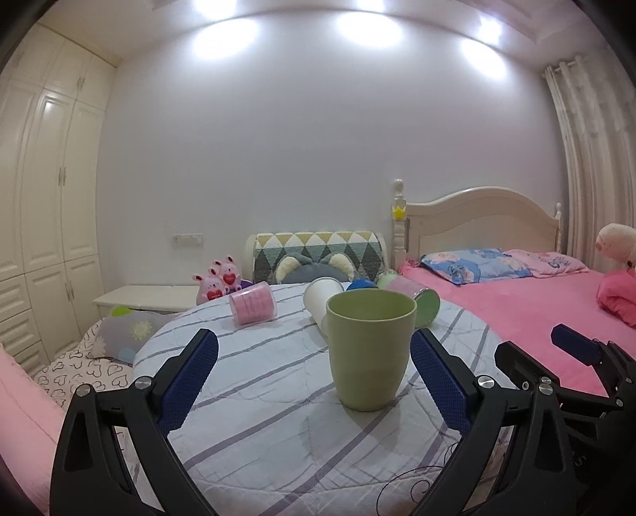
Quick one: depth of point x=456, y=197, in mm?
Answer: It's roughly 1301 mm from the lens.
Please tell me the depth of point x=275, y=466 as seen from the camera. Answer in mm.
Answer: Close to 130 mm.
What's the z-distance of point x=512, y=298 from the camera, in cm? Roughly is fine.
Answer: Its depth is about 74 cm.
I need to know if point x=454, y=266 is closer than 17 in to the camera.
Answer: No
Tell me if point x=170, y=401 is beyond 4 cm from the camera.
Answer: Yes
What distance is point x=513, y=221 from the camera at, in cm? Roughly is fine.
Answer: Approximately 133 cm.
